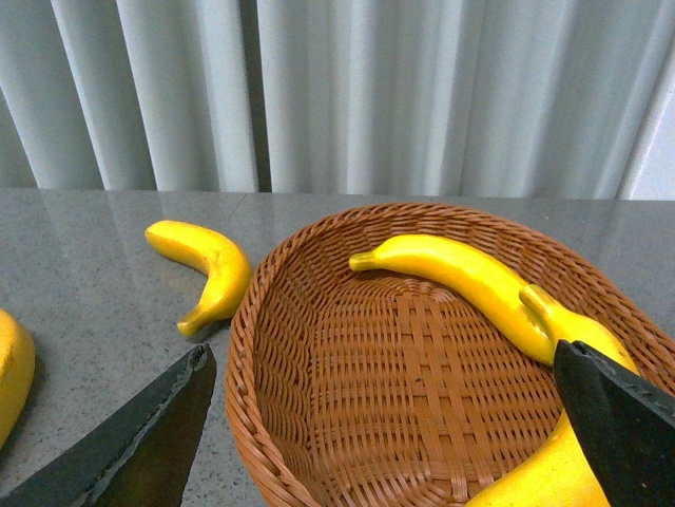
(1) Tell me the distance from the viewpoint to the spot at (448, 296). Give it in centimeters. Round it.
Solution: 37 cm
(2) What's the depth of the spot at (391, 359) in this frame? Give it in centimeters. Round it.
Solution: 31 cm
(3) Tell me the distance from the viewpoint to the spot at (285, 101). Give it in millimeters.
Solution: 571 mm
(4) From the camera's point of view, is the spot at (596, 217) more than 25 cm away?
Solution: yes
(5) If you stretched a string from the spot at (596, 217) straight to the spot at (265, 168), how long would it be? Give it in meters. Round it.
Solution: 0.47 m
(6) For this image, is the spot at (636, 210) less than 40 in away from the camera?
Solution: yes
